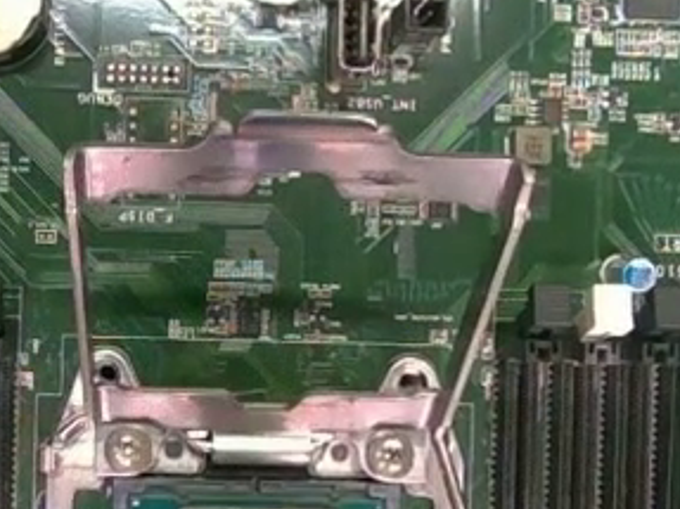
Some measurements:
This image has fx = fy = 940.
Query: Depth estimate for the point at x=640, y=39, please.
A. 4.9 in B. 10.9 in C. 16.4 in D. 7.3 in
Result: D
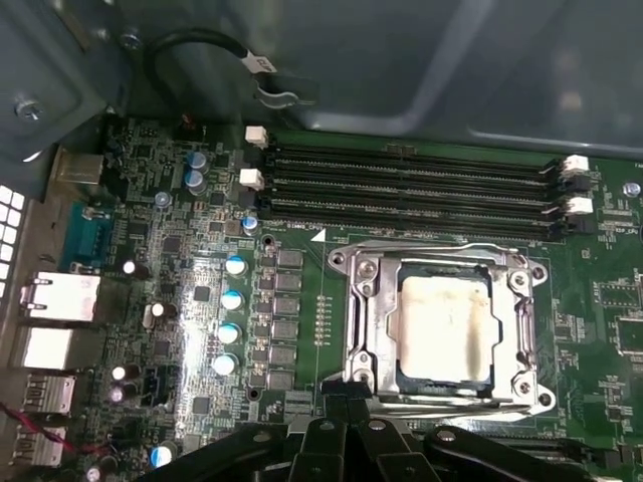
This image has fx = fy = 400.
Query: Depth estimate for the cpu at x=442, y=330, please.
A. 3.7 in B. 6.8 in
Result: B
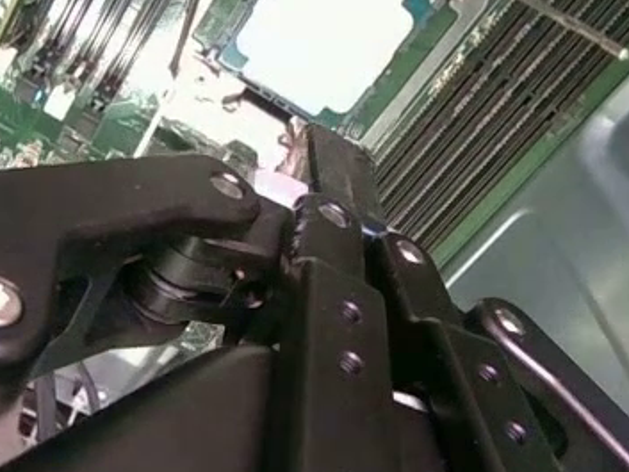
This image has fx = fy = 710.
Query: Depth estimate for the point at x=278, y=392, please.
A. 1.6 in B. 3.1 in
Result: B
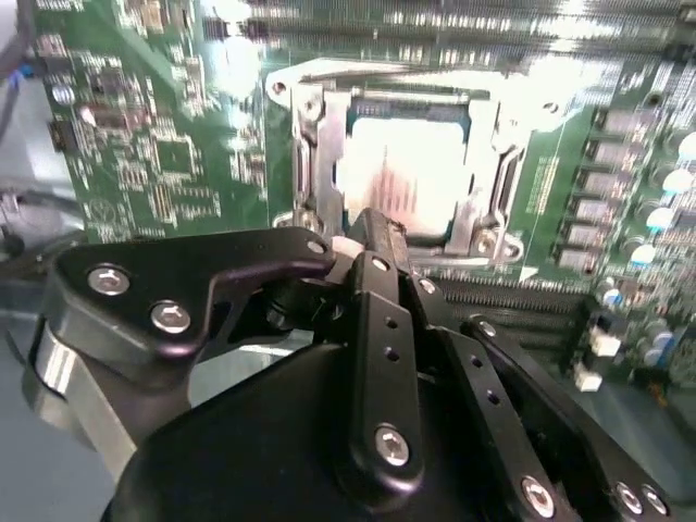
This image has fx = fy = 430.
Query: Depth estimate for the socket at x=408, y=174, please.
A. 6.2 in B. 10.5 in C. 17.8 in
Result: A
